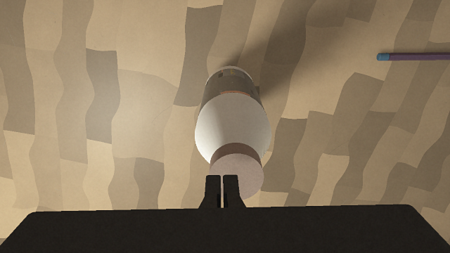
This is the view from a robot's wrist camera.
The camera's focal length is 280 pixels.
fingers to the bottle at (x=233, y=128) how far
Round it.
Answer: It measures 0.05 m.
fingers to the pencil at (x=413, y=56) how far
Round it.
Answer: It measures 0.27 m.
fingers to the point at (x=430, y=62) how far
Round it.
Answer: It measures 0.30 m.
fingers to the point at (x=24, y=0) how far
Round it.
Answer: It measures 0.29 m.
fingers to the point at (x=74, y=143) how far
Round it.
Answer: It measures 0.27 m.
